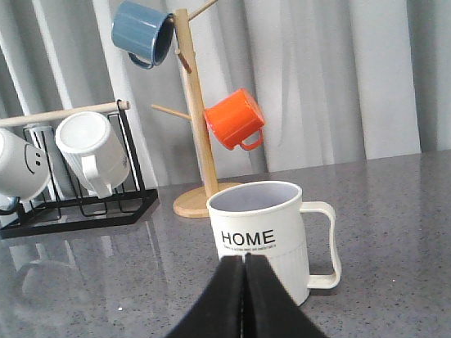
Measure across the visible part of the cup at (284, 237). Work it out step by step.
True size ≈ 13.0 cm
Opposite edges: (215, 194), (340, 271)
Apparent size = √((340 - 215)² + (271 - 194)²) = 147 px
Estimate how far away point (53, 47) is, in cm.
73.1
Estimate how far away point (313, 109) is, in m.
0.739
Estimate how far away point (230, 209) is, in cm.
38.3
